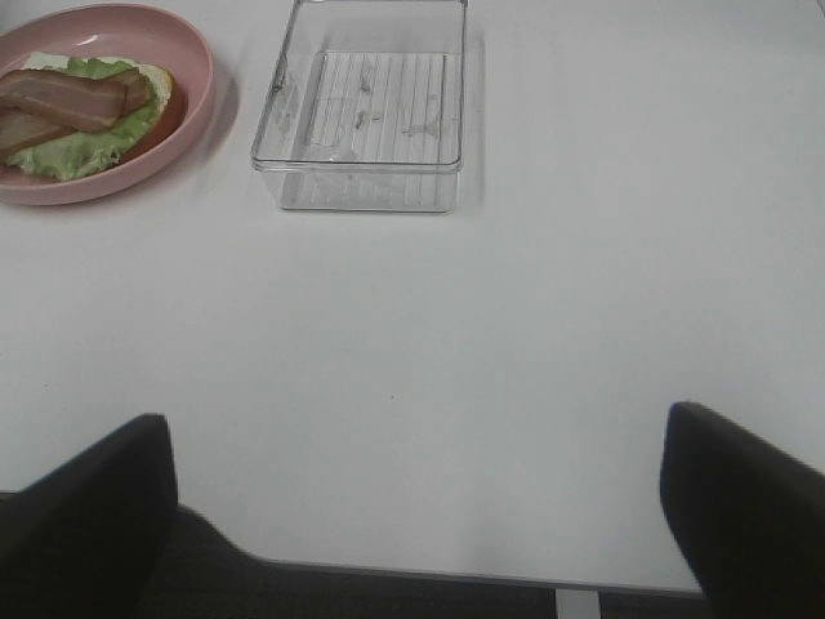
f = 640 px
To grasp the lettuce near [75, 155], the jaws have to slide left.
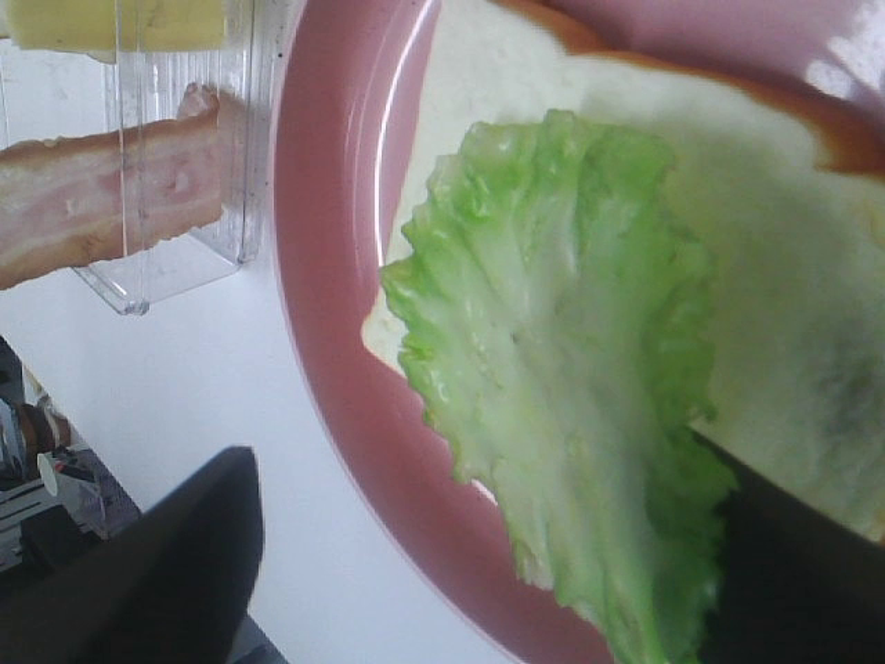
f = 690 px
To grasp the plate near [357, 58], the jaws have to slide left.
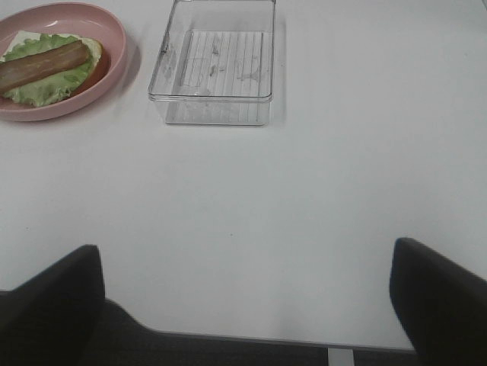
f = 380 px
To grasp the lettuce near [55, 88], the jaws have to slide left.
